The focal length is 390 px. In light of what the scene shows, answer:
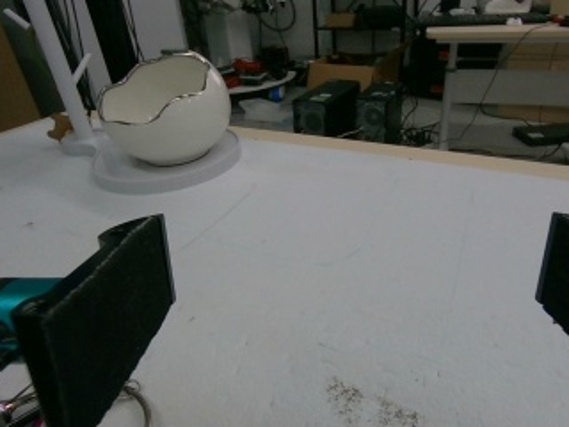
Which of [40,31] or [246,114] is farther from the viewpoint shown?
[246,114]

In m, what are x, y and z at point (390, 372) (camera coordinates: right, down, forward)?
(0.056, 0.084, 0.201)

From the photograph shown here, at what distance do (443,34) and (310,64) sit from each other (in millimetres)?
1428

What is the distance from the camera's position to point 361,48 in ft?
9.455

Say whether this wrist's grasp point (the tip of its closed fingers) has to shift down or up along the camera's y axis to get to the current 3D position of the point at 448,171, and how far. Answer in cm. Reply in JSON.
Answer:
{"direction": "up", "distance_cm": 4.9}

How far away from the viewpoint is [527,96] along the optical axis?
1.554 metres

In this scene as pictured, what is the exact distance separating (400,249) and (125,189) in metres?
0.281

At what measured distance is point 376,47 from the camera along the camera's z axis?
9.284 feet

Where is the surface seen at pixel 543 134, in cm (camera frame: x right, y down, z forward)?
(127.5, -39.1, 180.6)

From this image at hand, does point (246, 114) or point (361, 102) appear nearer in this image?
point (361, 102)

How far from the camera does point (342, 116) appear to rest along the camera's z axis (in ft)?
5.770

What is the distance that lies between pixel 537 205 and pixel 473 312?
148 mm

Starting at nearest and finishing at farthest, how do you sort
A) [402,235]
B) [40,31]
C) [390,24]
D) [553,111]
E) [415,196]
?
[402,235], [415,196], [40,31], [553,111], [390,24]

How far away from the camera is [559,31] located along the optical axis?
1106 millimetres

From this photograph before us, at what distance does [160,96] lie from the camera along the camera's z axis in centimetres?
46.6

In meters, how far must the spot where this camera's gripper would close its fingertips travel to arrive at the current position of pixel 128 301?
0.061

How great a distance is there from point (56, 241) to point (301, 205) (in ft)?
0.700

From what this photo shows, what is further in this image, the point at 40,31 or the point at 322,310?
the point at 40,31

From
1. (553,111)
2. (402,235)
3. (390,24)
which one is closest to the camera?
(402,235)

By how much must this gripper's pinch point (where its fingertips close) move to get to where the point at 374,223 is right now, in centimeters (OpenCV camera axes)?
(5.8, 0.2, 20.6)

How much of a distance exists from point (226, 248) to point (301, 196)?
96mm

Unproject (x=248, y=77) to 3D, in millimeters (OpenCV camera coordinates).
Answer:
(-273, -1035, 2963)

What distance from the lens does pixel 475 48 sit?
1742 millimetres

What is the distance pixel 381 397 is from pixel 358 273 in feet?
0.308

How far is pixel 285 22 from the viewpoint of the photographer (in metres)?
3.054

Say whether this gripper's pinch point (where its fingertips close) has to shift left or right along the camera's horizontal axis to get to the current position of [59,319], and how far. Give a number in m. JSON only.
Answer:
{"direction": "left", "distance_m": 0.048}

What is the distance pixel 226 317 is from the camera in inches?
9.73
